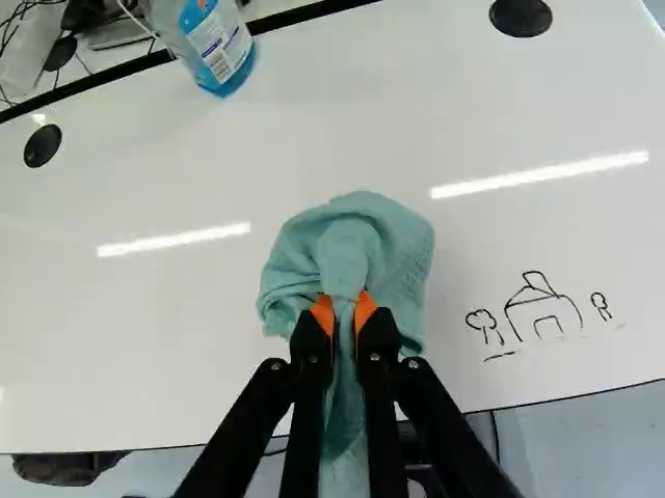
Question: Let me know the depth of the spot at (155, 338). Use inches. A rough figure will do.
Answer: ~13 in

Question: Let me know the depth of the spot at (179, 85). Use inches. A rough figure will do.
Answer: ~16 in

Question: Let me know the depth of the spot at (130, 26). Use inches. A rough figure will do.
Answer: ~17 in

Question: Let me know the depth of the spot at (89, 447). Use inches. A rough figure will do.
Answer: ~12 in

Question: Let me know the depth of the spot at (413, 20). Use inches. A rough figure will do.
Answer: ~15 in

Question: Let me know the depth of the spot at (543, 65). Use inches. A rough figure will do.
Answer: ~13 in

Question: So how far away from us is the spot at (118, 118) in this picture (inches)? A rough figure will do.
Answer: ~16 in

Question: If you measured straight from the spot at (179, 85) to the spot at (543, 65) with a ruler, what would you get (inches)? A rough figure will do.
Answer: ~22 in

